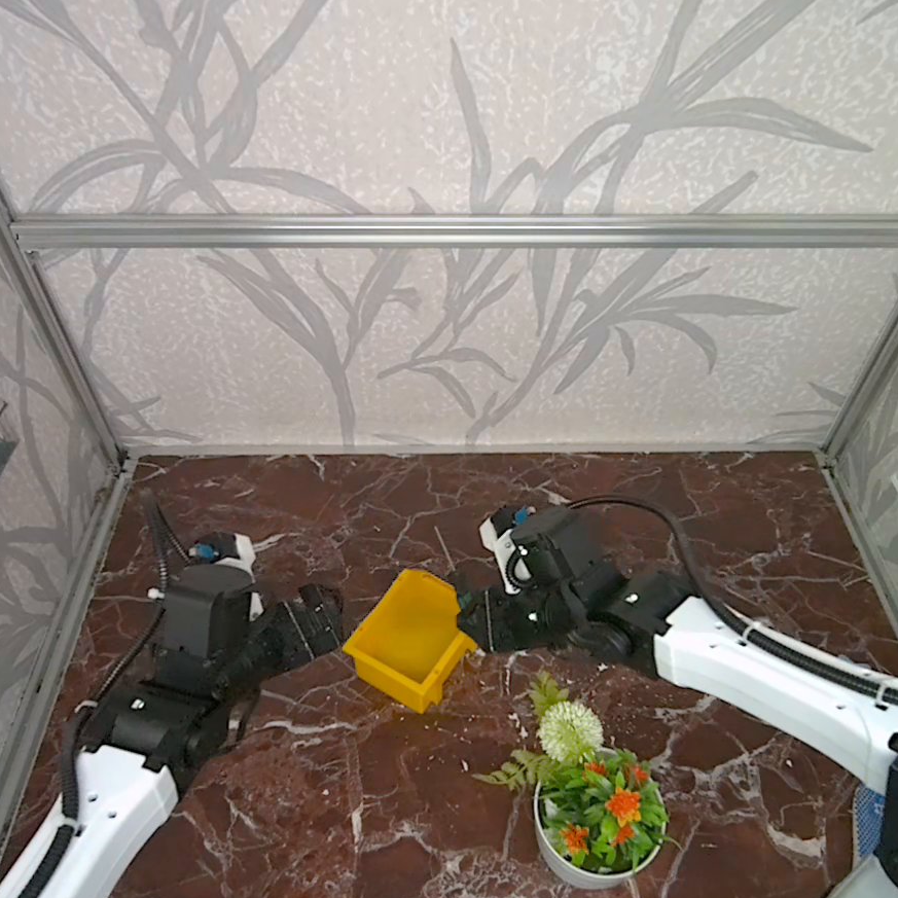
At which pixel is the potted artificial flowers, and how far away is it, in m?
(602, 809), 0.685 m
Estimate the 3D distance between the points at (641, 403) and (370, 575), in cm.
51.7
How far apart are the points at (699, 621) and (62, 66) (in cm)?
88.1
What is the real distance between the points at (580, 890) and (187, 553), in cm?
54.3
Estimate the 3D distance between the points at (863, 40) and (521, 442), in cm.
67.6
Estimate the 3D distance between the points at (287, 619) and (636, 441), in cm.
78.4
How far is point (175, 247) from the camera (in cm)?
100.5
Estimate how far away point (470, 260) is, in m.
1.03
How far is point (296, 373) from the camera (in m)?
1.16
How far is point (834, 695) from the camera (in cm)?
49.3
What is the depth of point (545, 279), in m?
1.05
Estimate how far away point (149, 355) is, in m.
1.13
